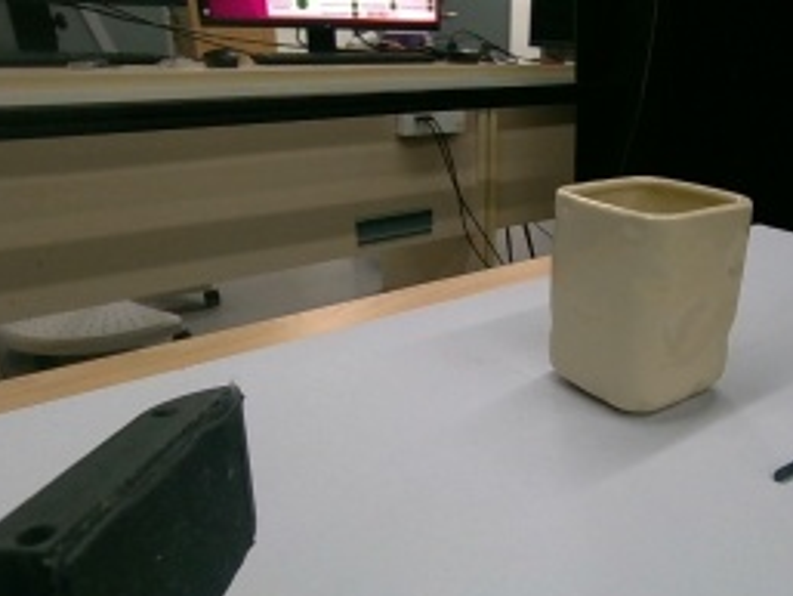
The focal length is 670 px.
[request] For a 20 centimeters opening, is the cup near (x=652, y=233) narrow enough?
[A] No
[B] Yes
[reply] B
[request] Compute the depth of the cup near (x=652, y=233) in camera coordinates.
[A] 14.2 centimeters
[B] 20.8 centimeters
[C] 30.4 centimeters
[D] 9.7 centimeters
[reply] C
